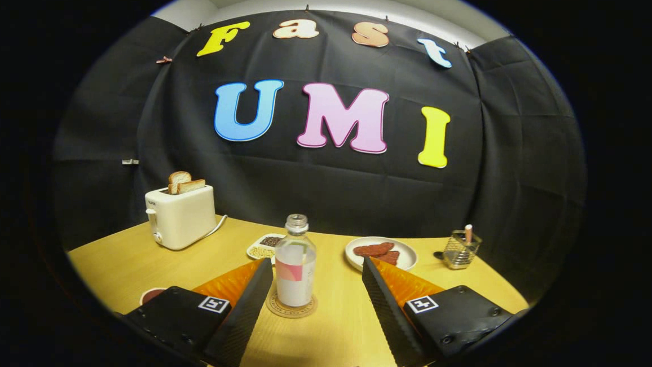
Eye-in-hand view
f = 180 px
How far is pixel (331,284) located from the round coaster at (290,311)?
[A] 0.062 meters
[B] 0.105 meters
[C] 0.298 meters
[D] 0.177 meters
B
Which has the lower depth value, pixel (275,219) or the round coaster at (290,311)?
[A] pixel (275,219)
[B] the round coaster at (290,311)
B
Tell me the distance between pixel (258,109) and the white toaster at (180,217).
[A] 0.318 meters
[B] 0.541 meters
B
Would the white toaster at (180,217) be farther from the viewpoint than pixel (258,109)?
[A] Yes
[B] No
B
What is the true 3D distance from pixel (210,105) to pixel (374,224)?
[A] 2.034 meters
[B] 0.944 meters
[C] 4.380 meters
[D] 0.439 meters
B
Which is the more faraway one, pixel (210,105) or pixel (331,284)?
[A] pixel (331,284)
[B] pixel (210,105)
B
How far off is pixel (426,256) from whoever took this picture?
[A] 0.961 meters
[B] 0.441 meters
B
